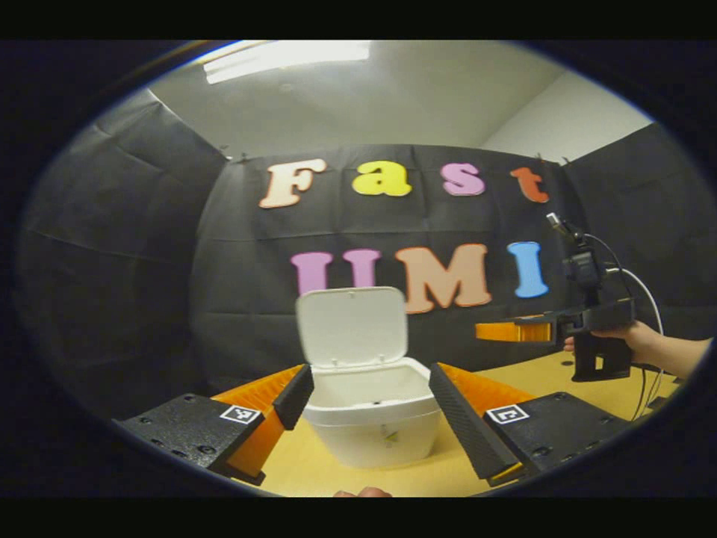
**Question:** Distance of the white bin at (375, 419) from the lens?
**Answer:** 224mm

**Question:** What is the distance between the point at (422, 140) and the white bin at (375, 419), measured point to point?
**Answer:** 2301mm

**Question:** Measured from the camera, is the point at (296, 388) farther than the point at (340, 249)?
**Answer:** no

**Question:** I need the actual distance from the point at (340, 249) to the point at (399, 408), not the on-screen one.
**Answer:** 674mm

